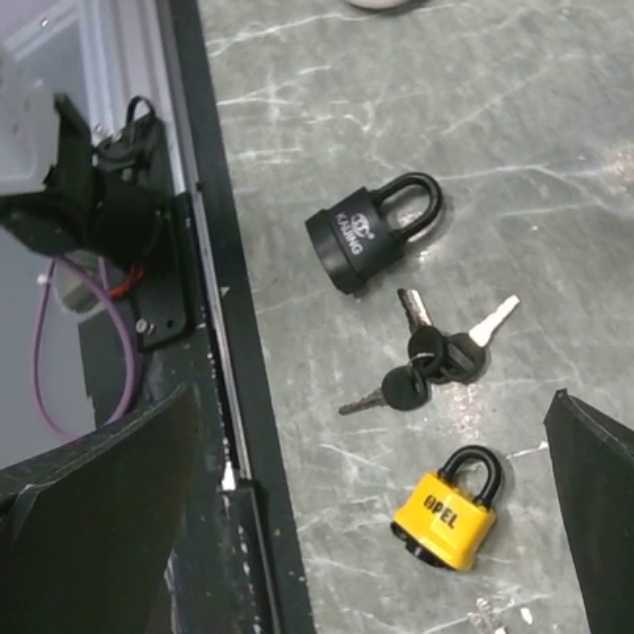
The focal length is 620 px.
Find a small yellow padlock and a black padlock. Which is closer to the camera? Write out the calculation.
Small yellow padlock: at (441, 526), depth ≈ 33.3 cm
Black padlock: at (355, 240), depth ≈ 39.1 cm
Comparison: 33.3 < 39.1
Answer: small yellow padlock
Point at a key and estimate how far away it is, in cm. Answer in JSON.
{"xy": [404, 389], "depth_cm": 38.1}
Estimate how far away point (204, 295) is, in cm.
46.9
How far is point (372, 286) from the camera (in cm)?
41.0
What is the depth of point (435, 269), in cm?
39.4
